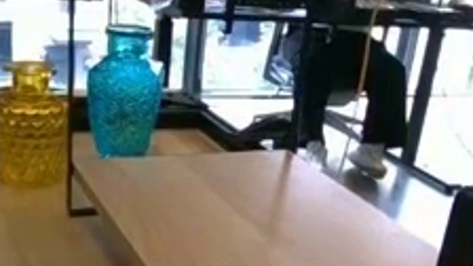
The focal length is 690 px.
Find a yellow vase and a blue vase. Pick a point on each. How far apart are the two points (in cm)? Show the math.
Yellow vase: pixel (28, 112), depth ~ 58.9 cm
Blue vase: pixel (123, 79), depth ~ 63.5 cm
Difference across the image ~ 8.5 cm
Depth difference = 63.5 - 58.9 = 4.6 cm
Straight-line distance = sqrt(difference across the image**2 + depth difference**2) = sqrt(8.5**2 + 4.6**2) = 9.7 cm
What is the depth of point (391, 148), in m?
3.459
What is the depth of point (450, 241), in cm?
16.9
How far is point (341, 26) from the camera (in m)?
2.754
